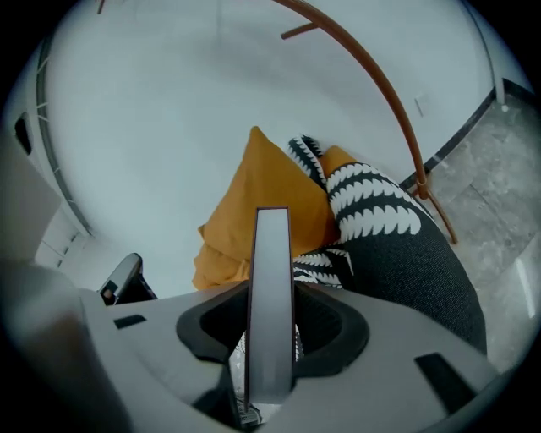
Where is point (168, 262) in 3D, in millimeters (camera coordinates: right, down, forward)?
(-899, 406, 901)

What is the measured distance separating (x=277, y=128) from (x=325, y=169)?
0.237 meters

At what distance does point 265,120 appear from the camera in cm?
39.6

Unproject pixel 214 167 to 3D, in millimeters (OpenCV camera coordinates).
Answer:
(-261, -222, 533)

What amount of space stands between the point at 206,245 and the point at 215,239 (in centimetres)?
15.8

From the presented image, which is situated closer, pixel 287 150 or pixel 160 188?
pixel 287 150

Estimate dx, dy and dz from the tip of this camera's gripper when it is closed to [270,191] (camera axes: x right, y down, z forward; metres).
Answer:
(0.004, -0.117, 0.216)

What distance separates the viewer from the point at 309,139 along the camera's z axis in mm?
457

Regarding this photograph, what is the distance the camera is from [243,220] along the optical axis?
37.5cm

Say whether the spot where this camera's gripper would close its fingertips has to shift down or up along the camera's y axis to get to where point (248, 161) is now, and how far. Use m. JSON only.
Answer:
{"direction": "up", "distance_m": 0.188}

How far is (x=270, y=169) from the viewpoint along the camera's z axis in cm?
30.3

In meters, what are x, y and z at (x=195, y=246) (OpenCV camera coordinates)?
(-0.528, 0.212, 0.802)

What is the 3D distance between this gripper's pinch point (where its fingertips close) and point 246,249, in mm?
363

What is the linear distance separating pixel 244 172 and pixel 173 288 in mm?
1469

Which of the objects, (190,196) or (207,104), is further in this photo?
(190,196)

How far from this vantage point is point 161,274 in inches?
38.67

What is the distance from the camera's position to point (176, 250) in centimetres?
84.1

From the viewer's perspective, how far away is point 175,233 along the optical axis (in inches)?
31.16

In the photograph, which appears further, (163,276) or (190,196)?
(163,276)

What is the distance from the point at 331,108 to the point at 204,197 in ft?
2.374

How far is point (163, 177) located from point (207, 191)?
26.7 centimetres

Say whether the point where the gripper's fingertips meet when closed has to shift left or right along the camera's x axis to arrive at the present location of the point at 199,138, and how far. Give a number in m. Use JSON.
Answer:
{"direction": "left", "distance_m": 0.283}

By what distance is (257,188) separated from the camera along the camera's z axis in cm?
32.0

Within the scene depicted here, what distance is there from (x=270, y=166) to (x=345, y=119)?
0.381 meters

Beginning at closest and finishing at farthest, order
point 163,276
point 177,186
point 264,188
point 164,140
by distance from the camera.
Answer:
point 264,188 < point 164,140 < point 177,186 < point 163,276

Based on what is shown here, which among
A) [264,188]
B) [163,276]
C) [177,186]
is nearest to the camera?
[264,188]

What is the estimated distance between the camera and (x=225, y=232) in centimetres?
44.7
